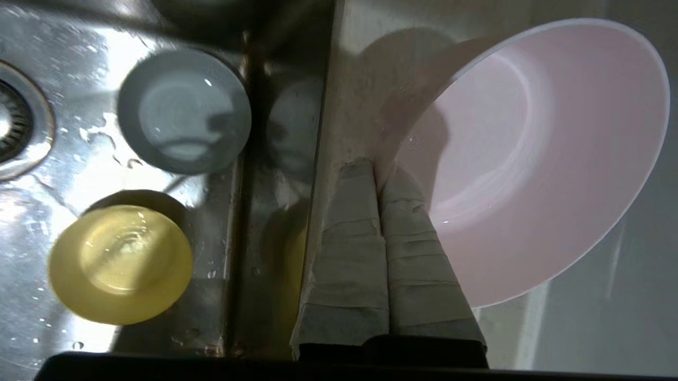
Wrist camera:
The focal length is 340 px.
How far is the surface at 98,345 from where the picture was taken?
0.381 meters
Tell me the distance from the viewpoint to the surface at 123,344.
0.387 meters
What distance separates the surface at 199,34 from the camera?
0.380 meters
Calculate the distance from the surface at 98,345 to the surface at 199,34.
0.369 meters
